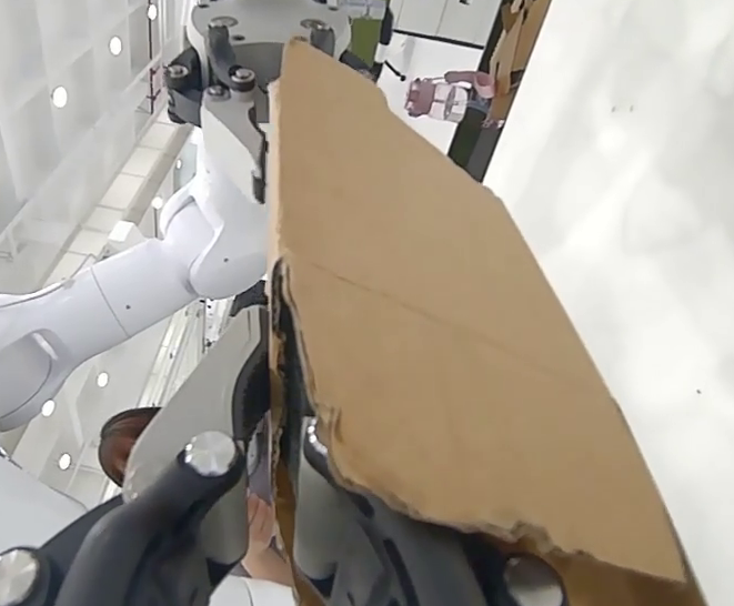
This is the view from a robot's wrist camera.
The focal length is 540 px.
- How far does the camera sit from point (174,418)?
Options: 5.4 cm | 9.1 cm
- 9.1 cm
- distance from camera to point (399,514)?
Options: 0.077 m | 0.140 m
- 0.077 m
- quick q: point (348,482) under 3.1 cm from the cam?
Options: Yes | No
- No
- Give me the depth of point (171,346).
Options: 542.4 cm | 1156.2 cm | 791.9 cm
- 542.4 cm
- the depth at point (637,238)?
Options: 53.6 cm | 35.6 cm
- 35.6 cm
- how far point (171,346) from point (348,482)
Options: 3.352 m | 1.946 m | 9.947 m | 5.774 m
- 5.774 m
